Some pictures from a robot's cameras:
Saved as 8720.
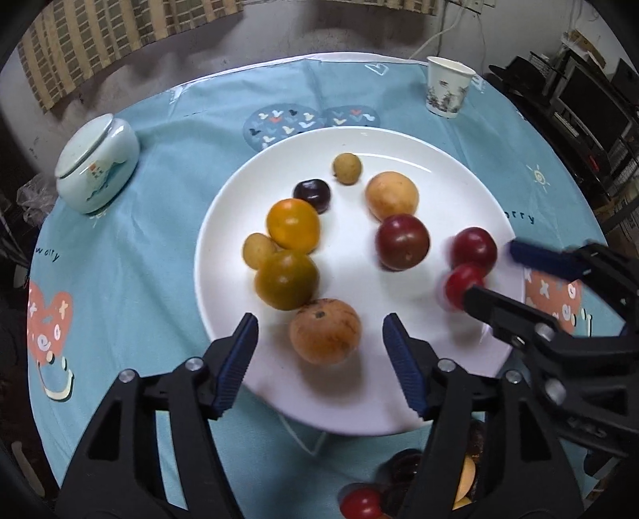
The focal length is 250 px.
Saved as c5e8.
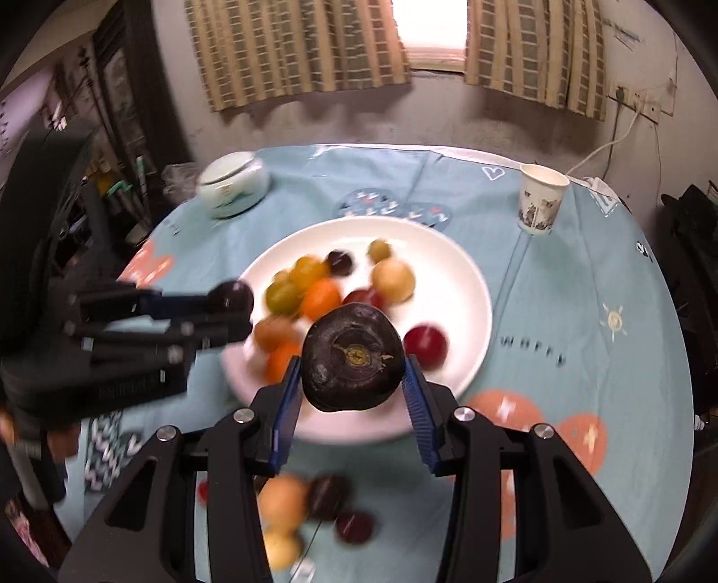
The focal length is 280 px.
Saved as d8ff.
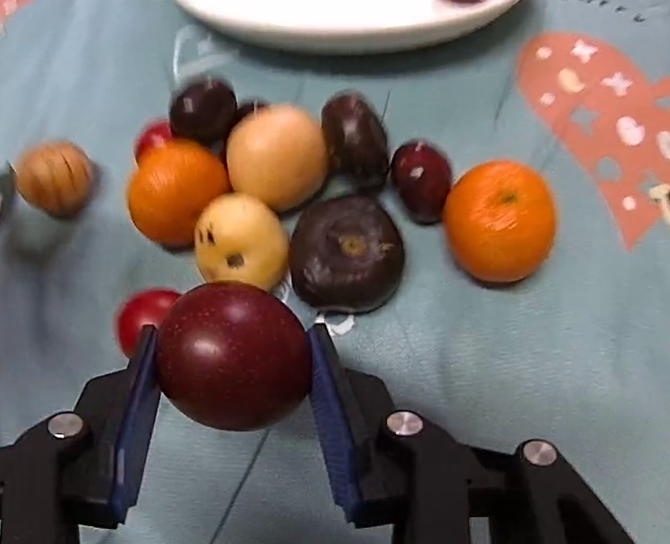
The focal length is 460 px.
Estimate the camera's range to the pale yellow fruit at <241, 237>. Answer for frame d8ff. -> About 16.2cm.
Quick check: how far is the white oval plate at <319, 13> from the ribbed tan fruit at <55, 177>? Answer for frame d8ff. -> About 18.3cm.
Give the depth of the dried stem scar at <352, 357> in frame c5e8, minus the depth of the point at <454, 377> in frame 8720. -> 4.3cm.
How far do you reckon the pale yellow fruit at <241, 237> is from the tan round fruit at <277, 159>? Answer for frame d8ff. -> About 3.6cm.
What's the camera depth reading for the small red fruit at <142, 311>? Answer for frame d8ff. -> About 16.0cm.
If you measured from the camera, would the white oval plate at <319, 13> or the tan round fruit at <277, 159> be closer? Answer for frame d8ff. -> The tan round fruit.
